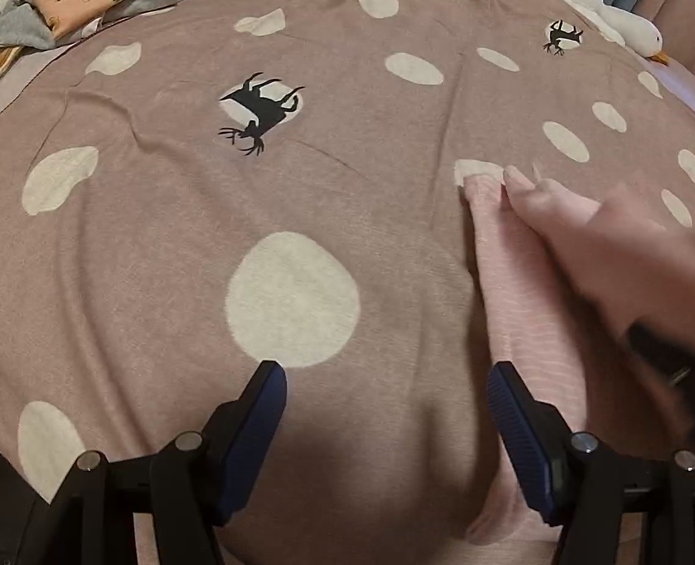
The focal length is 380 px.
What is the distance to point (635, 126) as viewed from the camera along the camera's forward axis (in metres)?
0.432

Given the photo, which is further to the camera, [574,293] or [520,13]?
[520,13]

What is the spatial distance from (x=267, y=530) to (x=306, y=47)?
41.6 centimetres

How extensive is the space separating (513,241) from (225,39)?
1.176 feet

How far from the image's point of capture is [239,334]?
0.172 meters

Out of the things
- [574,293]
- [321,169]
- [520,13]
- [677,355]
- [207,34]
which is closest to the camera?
[677,355]

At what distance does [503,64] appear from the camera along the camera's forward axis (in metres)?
0.432

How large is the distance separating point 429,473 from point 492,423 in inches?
1.68

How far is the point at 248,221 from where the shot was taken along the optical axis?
0.204 metres

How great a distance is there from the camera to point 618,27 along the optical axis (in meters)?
0.621

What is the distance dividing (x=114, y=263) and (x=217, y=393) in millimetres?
95

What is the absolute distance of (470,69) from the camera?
0.394m

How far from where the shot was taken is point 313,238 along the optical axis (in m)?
0.207

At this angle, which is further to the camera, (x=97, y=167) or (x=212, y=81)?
(x=212, y=81)

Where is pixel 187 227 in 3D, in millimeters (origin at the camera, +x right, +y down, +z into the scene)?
(-92, -31, 198)

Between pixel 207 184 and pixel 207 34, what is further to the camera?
pixel 207 34

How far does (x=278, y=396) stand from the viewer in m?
0.111

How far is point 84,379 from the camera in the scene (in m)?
0.143

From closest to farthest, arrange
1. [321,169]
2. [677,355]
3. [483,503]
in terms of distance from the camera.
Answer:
[677,355], [483,503], [321,169]

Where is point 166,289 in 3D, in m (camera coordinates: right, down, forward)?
(-0.094, 0.004, 0.177)

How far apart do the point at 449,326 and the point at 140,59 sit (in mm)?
379

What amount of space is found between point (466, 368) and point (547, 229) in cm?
10.4

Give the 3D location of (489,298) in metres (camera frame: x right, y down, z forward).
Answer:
(0.078, 0.009, 0.195)
